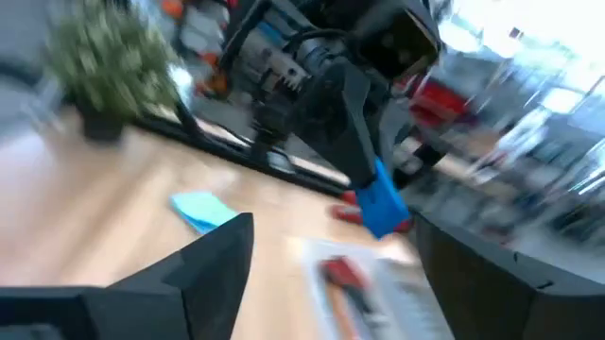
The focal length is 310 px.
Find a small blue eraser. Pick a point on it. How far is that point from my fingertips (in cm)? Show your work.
Where the fingertips would meet: at (333, 224), depth ≈ 10.9 cm
Small blue eraser: at (385, 212), depth ≈ 14.3 cm
Ahead = object depth − fingertip depth = 14.3 − 10.9 = 3.4 cm
Right of the fingertips ≈ 2.7 cm
Down from the fingertips ≈ 0.1 cm
Total distance = √(ahead² + right² + down²) = √(3.4² + 2.7² + 0.1²) = 4.3 cm
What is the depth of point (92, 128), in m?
0.47
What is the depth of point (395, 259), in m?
0.53
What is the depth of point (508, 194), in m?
2.96
